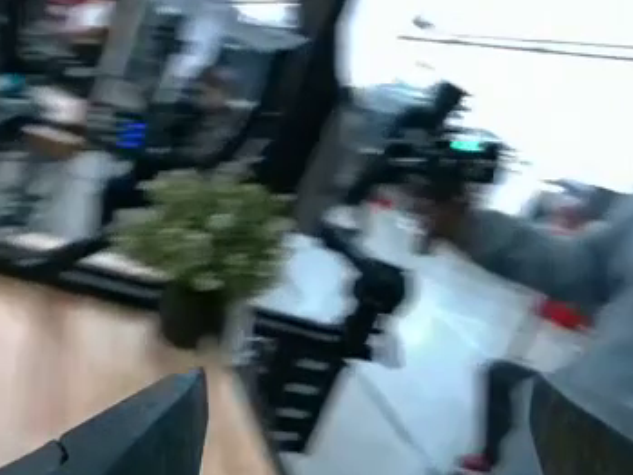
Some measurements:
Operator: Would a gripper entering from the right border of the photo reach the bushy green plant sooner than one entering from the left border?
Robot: no
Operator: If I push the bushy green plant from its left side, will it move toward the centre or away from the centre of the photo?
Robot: toward the centre
